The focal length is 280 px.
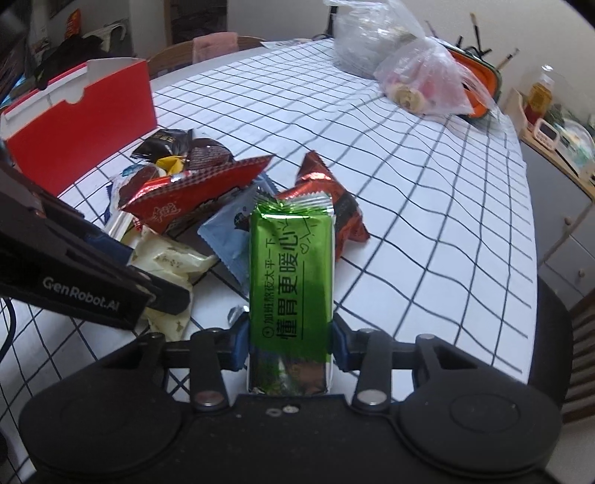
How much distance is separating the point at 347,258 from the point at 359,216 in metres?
0.043

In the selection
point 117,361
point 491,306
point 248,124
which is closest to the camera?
point 117,361

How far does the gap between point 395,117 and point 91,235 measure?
0.450 metres

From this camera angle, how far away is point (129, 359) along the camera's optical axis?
0.238 feet

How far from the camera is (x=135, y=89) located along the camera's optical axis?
268 mm

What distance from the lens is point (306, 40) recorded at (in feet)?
2.503

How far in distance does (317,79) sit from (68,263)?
1.864ft

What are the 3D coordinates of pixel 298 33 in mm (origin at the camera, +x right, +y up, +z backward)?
(21, 891, -860)

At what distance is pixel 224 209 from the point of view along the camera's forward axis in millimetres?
177

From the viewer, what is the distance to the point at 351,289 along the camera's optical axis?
203 mm

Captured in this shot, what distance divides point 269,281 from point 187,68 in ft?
2.171

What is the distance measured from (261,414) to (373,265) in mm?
182

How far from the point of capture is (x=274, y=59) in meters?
0.568

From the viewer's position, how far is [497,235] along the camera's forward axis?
0.254m

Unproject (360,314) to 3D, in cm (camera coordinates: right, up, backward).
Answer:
(4.8, -4.4, -19.0)

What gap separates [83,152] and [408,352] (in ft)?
1.245

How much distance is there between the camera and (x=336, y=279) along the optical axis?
20.7 centimetres

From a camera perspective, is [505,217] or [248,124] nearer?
[505,217]

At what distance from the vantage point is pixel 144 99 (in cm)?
28.9

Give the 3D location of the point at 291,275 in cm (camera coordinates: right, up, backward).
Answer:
(-0.1, -1.0, -12.7)

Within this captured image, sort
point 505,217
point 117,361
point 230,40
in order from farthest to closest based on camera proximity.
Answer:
1. point 230,40
2. point 505,217
3. point 117,361

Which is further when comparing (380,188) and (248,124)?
(248,124)

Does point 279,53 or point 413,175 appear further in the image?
point 279,53
